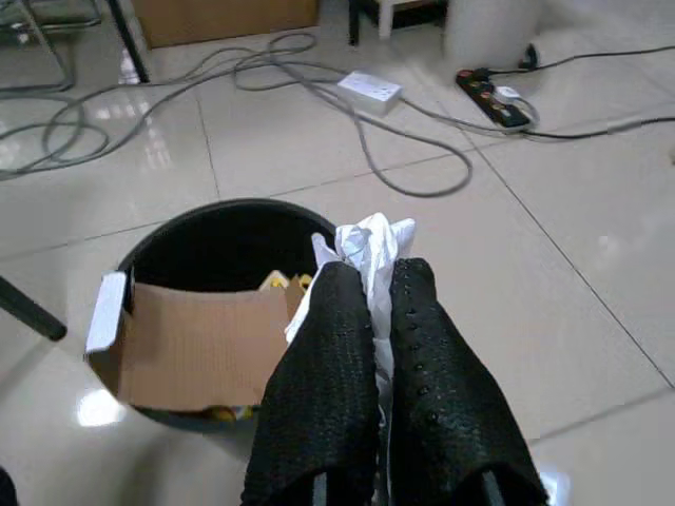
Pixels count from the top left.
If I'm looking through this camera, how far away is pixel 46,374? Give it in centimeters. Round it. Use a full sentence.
The camera sees pixel 46,374 at a depth of 65 centimeters.
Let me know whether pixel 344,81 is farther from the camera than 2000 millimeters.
no
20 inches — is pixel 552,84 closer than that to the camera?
no
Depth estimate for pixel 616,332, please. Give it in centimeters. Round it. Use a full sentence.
Seen from the camera, pixel 616,332 lies at a depth of 68 centimeters.
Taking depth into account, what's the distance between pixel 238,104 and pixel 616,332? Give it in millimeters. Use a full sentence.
Pixel 616,332 lies at a distance from pixel 238,104 of about 926 millimeters.
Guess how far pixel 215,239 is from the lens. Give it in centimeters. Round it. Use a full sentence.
The camera sees pixel 215,239 at a depth of 51 centimeters.
